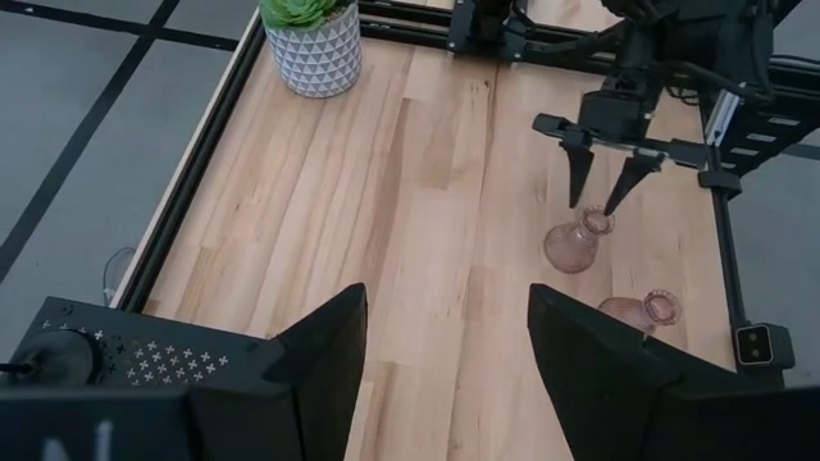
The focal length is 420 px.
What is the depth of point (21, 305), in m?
1.315
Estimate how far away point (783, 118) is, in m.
0.686
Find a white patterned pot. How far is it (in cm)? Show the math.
Location: (317, 53)
Opposite edges: (279, 69), (359, 44)
Size in pixels = √((359 - 279)² + (69 - 44)²) = 84 px
Actual size ≈ 12.1 cm
Distance = focal length × actual size / size in pixels = 420 × 12.1 / 84 = 60.5 cm
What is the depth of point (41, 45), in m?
1.776
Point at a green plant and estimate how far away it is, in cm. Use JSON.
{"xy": [309, 21], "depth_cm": 51.7}
